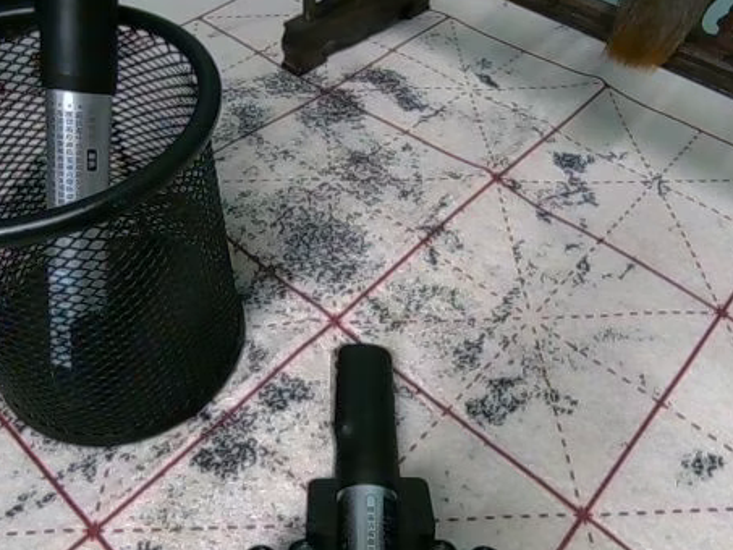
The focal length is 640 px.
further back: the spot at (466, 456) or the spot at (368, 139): the spot at (368, 139)
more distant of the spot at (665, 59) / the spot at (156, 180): the spot at (665, 59)
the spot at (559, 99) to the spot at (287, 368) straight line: 19.8 centimeters
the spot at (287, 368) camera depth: 21.1 centimeters
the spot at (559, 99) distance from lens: 31.8 centimeters
